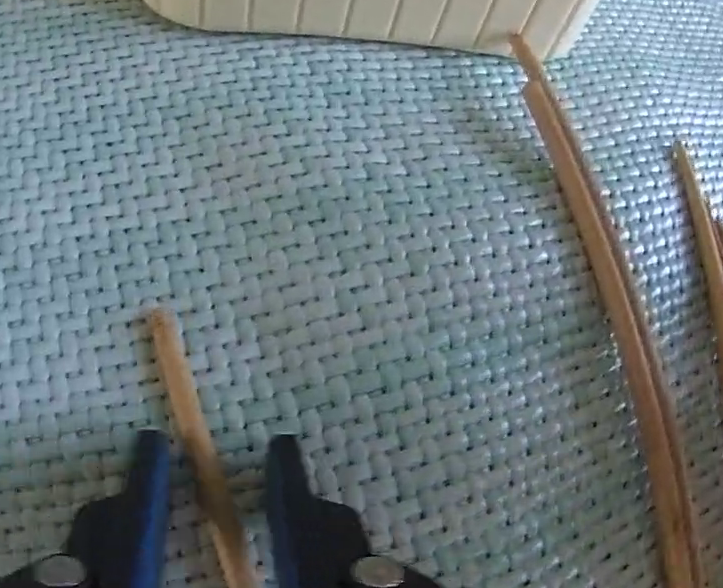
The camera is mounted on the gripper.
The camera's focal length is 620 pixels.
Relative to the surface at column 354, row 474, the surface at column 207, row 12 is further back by 1.5 inches.
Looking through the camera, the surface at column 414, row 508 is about 5.1 inches away.
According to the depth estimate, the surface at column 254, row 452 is 5.0 inches from the camera.
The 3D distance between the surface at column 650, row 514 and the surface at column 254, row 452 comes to 4.1 inches.
